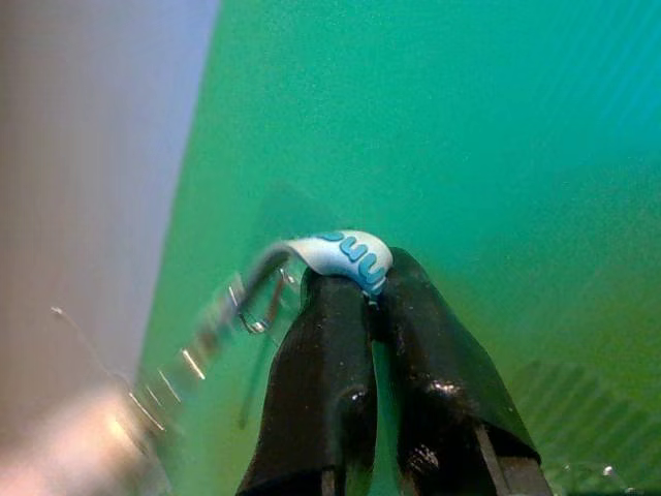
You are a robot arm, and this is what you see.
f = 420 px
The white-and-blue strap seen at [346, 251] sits 3.3 inches from the camera.
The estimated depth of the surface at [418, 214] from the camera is 4.1 inches.
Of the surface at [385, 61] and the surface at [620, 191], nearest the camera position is the surface at [620, 191].
